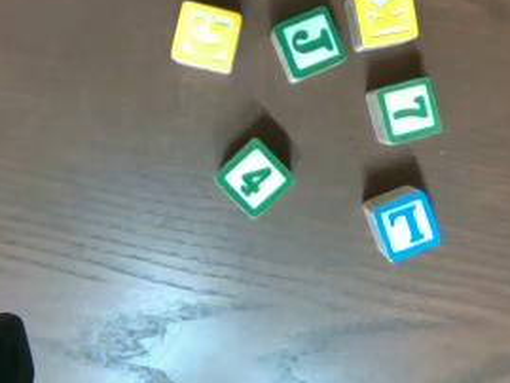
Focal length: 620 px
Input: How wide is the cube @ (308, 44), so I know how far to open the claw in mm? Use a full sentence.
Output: Measured across, the cube @ (308, 44) comes to 32 mm.
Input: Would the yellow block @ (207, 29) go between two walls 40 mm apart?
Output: Yes
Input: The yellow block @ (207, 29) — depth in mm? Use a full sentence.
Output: The distance between the camera and the yellow block @ (207, 29) comes out to 309 mm.
